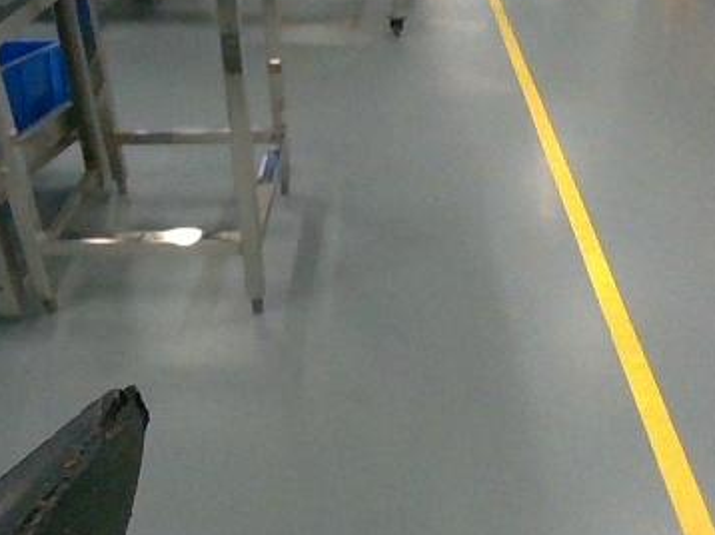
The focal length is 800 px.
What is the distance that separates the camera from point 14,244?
1923 millimetres

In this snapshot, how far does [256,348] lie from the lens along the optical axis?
171.0 centimetres

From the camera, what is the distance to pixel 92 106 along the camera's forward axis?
216.2cm

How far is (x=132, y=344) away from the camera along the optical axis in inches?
68.18

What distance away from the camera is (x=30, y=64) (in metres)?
2.083

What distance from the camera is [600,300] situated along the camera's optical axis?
6.056 ft

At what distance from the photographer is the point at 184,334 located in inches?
69.14

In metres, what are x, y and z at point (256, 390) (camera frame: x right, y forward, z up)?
(-0.197, 1.598, -0.241)

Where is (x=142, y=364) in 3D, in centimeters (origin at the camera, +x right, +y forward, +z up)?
(-43.8, 167.2, -19.8)

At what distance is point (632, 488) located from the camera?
137.1 centimetres

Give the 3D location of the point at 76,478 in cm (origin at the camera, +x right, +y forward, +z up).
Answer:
(-2.8, 8.3, -2.1)

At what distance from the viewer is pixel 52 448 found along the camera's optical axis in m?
0.087
